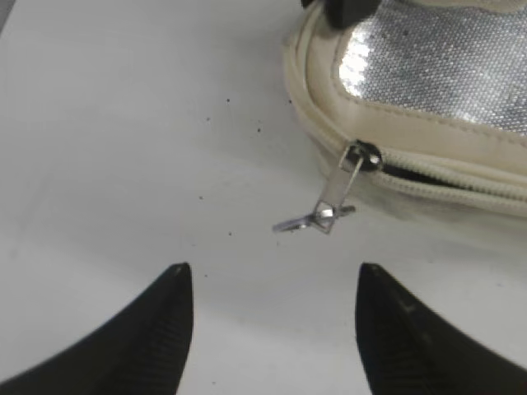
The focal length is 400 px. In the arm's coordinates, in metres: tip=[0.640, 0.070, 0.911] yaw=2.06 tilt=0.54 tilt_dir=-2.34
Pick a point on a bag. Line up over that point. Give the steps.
Bag: at (408, 96)
Where the gripper would land: (308, 264)
Gap right in the image ≈ 0.042 m
Gap up in the image ≈ 0.062 m
Image right, in the arm's axes = (cos(yaw), sin(yaw)) = (cos(2.06), sin(2.06)) = (-0.470, 0.883)
Image up, in the arm's axes = (-sin(yaw), cos(yaw)) = (-0.883, -0.470)
Move = gap right × image right + gap up × image up = 0.042 × (-0.470, 0.883) + 0.062 × (-0.883, -0.470) = (-0.074, 0.008) m
Target = tip + move = (0.640, 0.070) + (-0.074, 0.008) = (0.566, 0.078) m
Distance to move = √((-0.074)² + 0.008²) = 0.074 m
Lined up before moving (within 0.02 m)? 0.074 ≥ 0.02, so no
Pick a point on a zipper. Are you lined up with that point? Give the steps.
Zipper: at (398, 172)
Where the gripper would land: (308, 264)
Gap right in the image ≈ 0.039 m
Gap up in the image ≈ 0.037 m
Image right, in the arm's axes = (cos(yaw), sin(yaw)) = (cos(2.06), sin(2.06)) = (-0.470, 0.883)
Image up, in the arm's axes = (-sin(yaw), cos(yaw)) = (-0.883, -0.470)
Move = gap right × image right + gap up × image up = 0.039 × (-0.470, 0.883) + 0.037 × (-0.883, -0.470) = (-0.051, 0.017) m
Target = tip + move = (0.640, 0.070) + (-0.051, 0.017) = (0.589, 0.087) m
Distance to move = √((-0.051)² + 0.017²) = 0.054 m
Lined up (within 0.02 m)? 0.054 ≥ 0.02, so no
